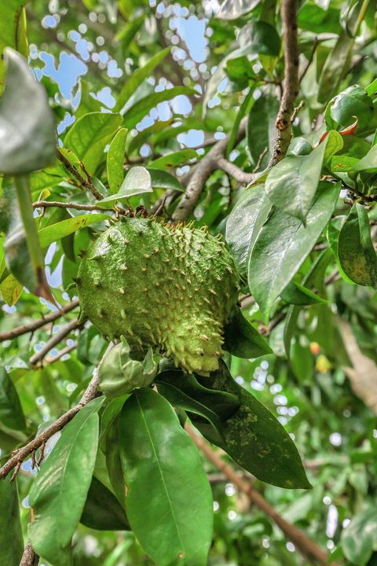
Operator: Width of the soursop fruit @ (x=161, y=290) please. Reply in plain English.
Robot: The physical width of the soursop fruit @ (x=161, y=290) comes out to 5.0 in.
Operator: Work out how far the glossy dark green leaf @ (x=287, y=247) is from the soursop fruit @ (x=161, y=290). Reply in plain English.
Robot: Measured in 3D, the distance from the glossy dark green leaf @ (x=287, y=247) to the soursop fruit @ (x=161, y=290) is 6.1 in.
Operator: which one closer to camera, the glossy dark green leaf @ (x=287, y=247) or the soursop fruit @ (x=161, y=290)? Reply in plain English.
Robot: Depth-wise, of the glossy dark green leaf @ (x=287, y=247) and the soursop fruit @ (x=161, y=290), the nearer is the glossy dark green leaf.
